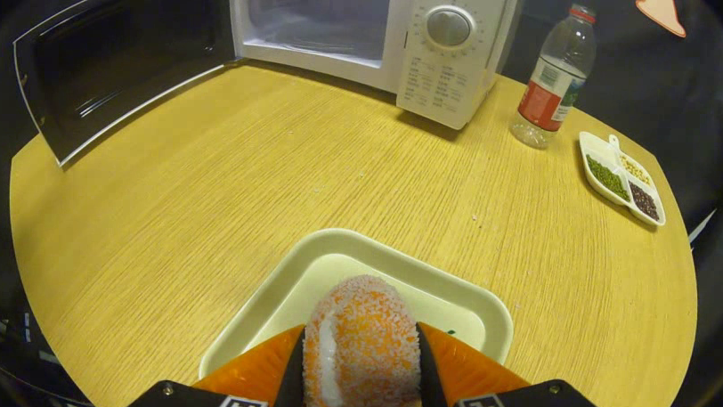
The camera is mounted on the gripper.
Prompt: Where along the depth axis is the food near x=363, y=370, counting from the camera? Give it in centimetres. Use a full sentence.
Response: The distance from the camera to the food near x=363, y=370 is 9.2 centimetres.

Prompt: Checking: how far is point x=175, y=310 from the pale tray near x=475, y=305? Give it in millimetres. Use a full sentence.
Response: The vector from point x=175, y=310 to the pale tray near x=475, y=305 has a length of 201 millimetres.

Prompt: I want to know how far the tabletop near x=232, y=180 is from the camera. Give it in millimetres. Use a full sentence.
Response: From the lens, the tabletop near x=232, y=180 is about 230 millimetres away.

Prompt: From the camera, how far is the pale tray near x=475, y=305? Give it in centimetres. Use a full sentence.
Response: Seen from the camera, the pale tray near x=475, y=305 lies at a depth of 16.4 centimetres.

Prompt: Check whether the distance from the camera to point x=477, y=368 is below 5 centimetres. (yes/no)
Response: no

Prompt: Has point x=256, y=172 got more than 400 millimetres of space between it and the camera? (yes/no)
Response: no

